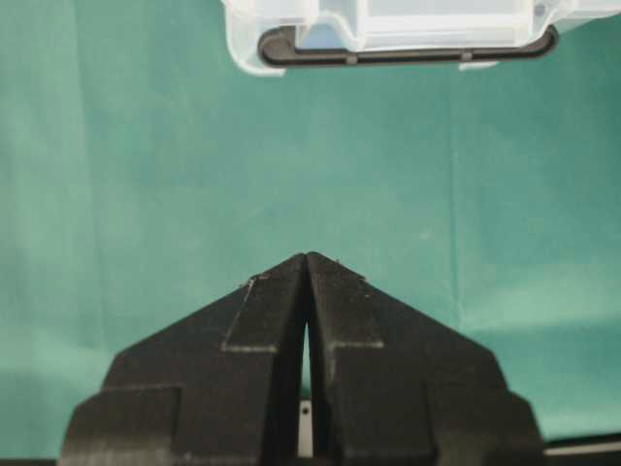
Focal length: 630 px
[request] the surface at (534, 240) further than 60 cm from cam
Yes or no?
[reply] no
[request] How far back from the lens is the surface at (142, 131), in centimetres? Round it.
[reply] Roughly 25 cm from the viewpoint.
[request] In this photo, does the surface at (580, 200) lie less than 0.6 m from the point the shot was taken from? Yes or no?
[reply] yes
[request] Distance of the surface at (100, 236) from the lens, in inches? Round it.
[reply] 10 in or so.
